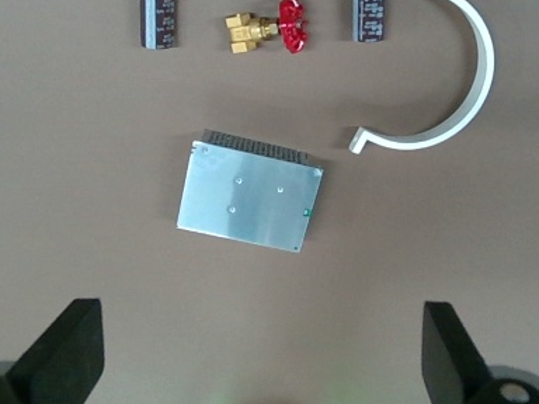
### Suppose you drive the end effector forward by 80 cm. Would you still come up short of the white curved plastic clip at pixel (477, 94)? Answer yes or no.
no

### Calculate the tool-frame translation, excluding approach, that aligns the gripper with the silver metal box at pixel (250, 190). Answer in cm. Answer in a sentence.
The in-plane displacement from the gripper axis to the silver metal box at pixel (250, 190) amounts to 4 cm to the left and 4 cm down.

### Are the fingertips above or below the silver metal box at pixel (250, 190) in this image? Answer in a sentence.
In the image, the fingertips are below the silver metal box at pixel (250, 190).

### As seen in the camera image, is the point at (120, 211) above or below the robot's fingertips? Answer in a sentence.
In the camera image, the point at (120, 211) is above the robot's fingertips.

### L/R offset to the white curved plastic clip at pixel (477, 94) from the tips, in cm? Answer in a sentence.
The left-right offset of the white curved plastic clip at pixel (477, 94) with respect to the end effector is 19 cm to the right.

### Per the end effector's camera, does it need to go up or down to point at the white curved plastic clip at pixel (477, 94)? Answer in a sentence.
Judging by the wrist camera, the tool tip reaches alignment with the white curved plastic clip at pixel (477, 94) by moving up.

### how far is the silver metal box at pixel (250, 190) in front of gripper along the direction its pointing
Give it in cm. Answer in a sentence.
The forward distance from the fingertips along the gripper's pointing direction to the silver metal box at pixel (250, 190) is 37 cm.

